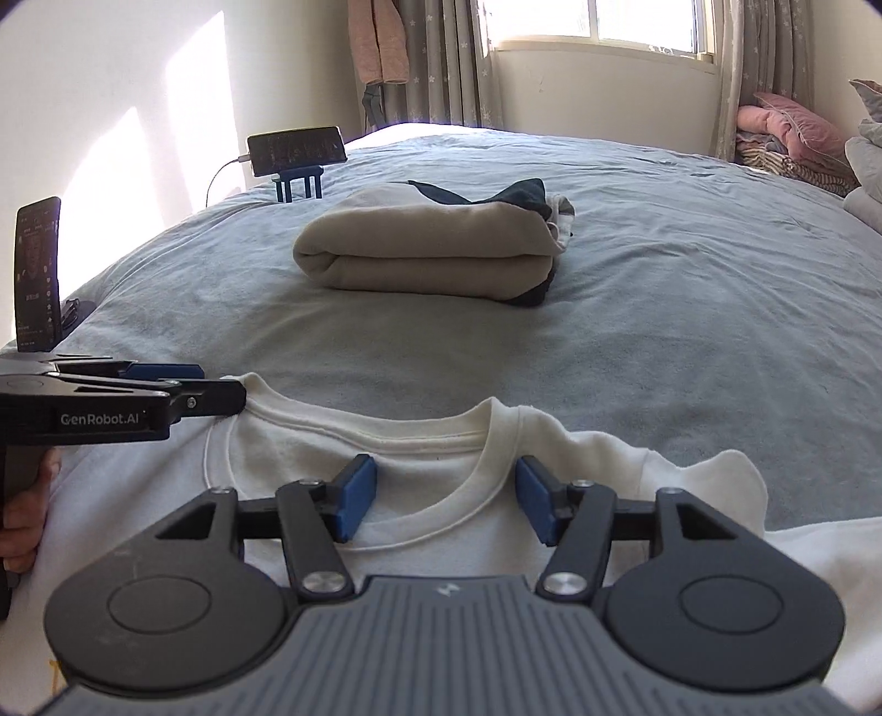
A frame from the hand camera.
the beige garment at pixel (x=387, y=237) width (real) (millimetres) = 61
the phone at pixel (x=274, y=152) distance to camera (millimetres) = 542
